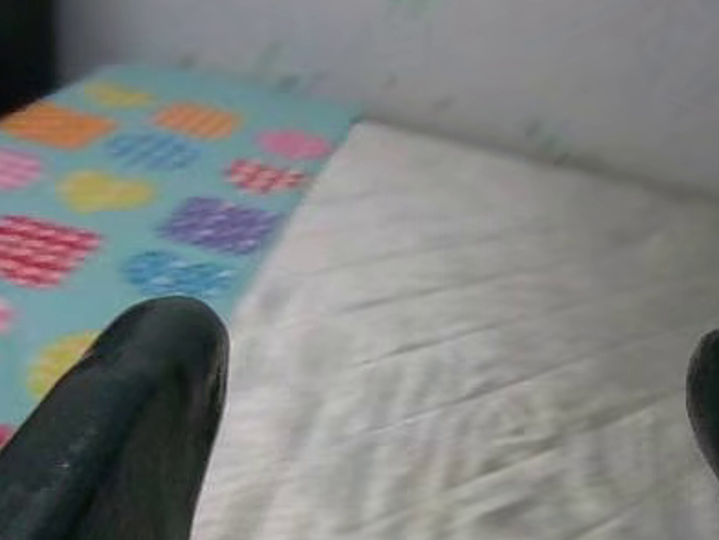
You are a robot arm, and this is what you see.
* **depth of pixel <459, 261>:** 105.5 centimeters
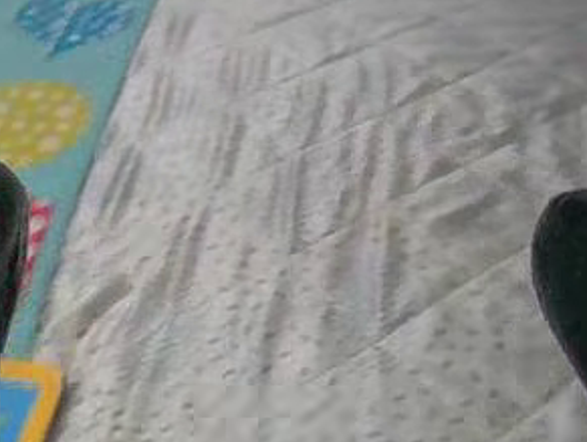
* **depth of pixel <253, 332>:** 57.8 centimeters
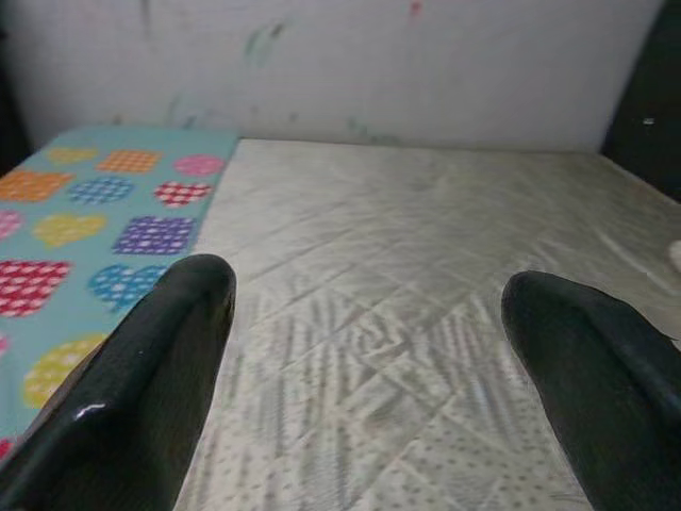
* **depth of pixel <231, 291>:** 9.9 centimeters
